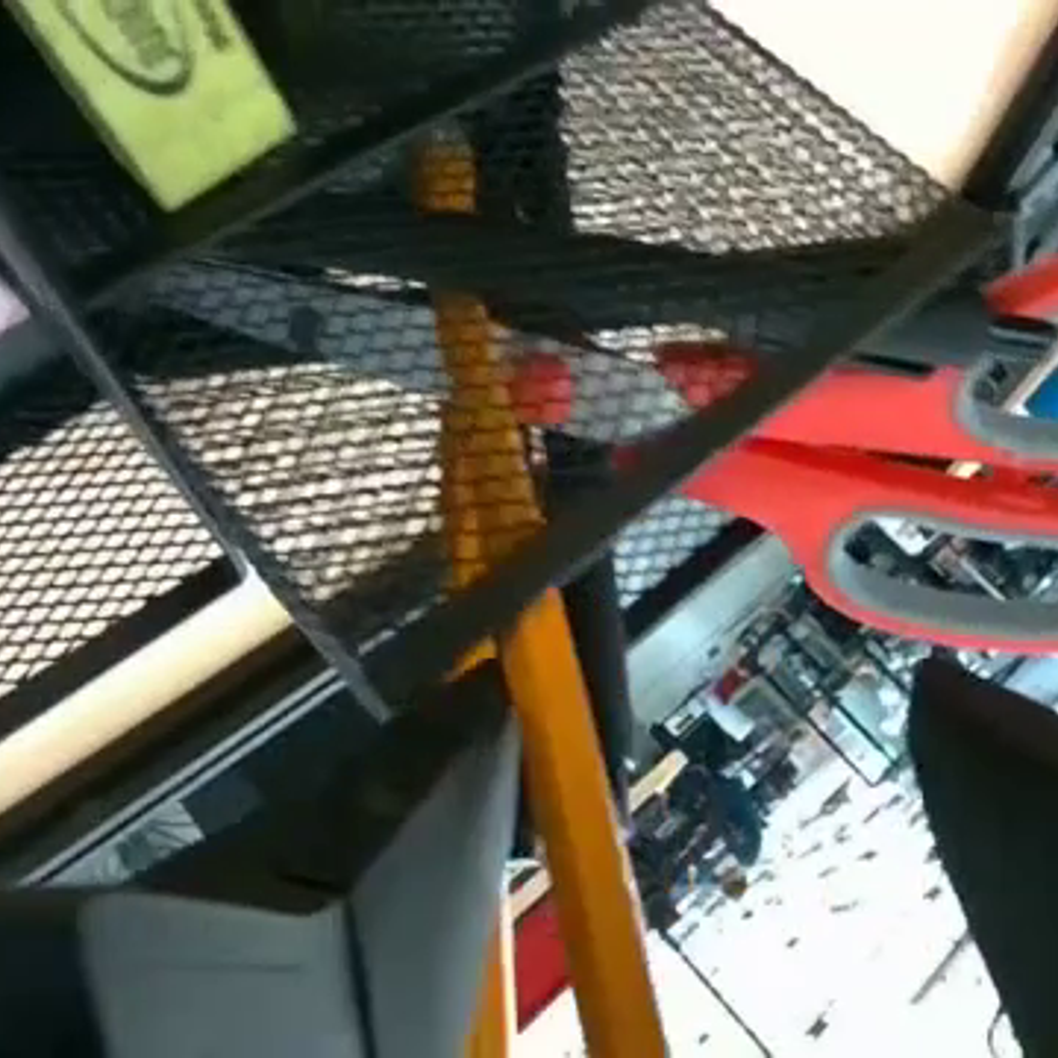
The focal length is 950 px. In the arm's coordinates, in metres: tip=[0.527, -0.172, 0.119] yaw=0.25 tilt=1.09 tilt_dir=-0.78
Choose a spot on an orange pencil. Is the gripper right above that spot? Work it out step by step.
Orange pencil: pixel (515, 636)
Spot straight below the gripper: (491, 474)
Offset right in the picture ≈ -0.012 m, after correcting for the viewing angle (in raw pixels, the point is right of the landing spot)
Offset up in the picture ≈ 0.005 m, after correcting for the viewing angle (in raw pixels, the point is below the landing spot)
Picture right, in the arm's axes = (cos(yaw), sin(yaw)) = (cos(0.25), sin(0.25)) = (0.969, 0.247)
Picture up, in the arm's axes = (-sin(yaw), cos(yaw)) = (-0.247, 0.969)
Move = offset right * picture right + offset up * picture up = -0.012 * (0.969, 0.247) + 0.005 * (-0.247, 0.969) = (-0.013, 0.002) m
Target = tip + move = (0.527, -0.172) + (-0.013, 0.002) = (0.514, -0.170) m
Length of the move = sqrt((-0.013)^2 + 0.002^2) = 0.013 m
Lined up (within 0.02 m)? 0.013 < 0.02, so yes
